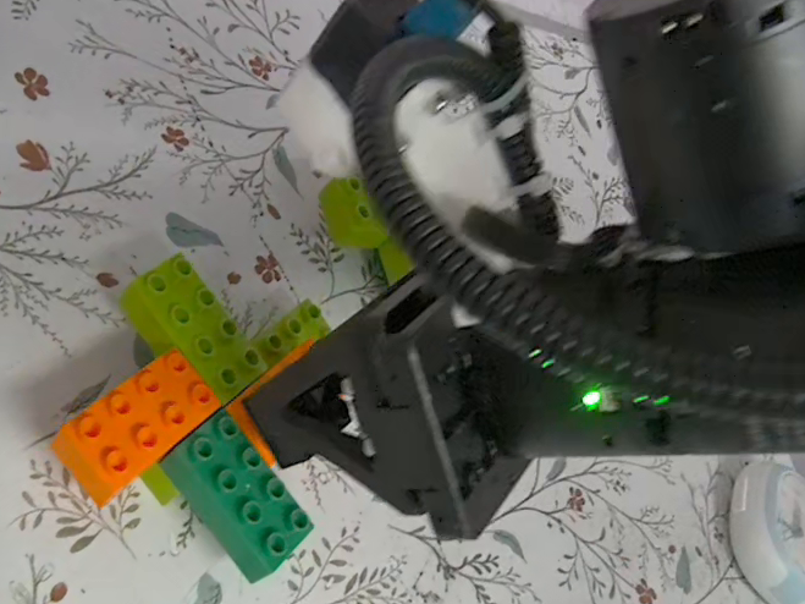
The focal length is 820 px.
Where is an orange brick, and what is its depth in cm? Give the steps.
Position in the image: (137, 424)
Endpoints: (72, 474), (197, 376)
Apparent span = sqrt((197 - 72)^2 + (474 - 376)^2) = 159 px
True span: about 6.3 cm
Distance = focal length * true span / apparent span = 820 * 6.3 / 159 = 32.5 cm
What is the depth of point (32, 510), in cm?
33.2
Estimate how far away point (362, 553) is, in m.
0.417
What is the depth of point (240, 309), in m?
0.424
